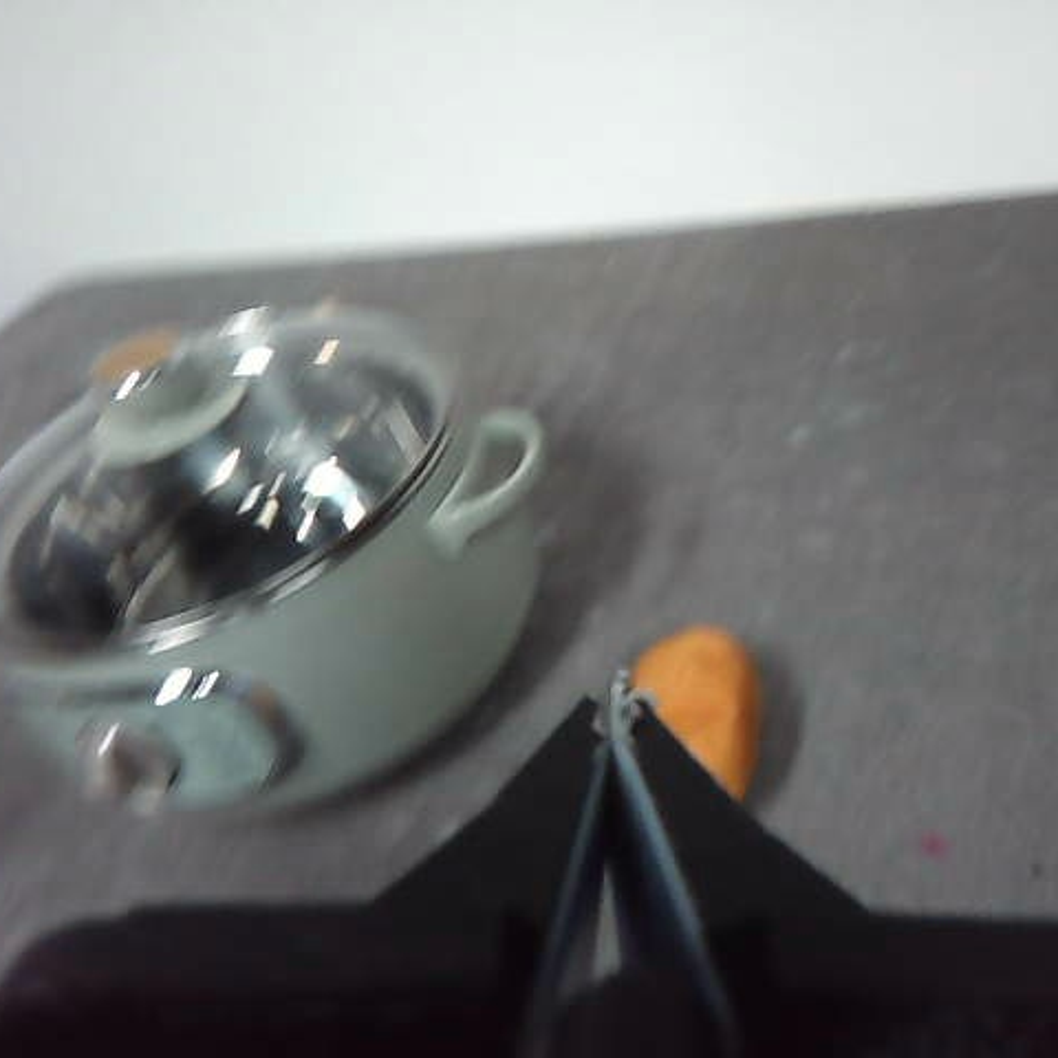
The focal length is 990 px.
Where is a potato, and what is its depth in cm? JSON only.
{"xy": [702, 702], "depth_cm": 39.0}
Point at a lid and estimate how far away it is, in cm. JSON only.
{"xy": [208, 474], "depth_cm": 53.6}
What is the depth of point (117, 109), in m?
0.888
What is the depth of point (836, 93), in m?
0.697
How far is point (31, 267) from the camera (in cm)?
107.0
